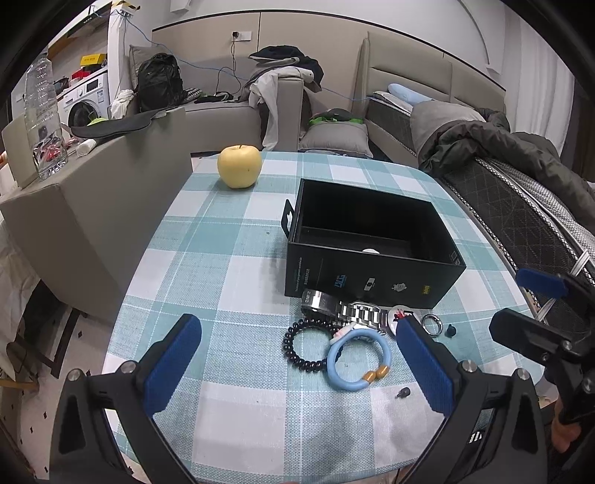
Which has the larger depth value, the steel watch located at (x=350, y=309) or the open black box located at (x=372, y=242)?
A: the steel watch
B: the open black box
B

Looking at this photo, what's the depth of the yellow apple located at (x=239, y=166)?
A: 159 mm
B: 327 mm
B

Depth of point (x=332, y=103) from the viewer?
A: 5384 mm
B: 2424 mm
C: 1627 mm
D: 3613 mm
C

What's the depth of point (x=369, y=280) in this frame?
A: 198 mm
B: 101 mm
A

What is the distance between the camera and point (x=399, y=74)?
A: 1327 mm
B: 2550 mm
A

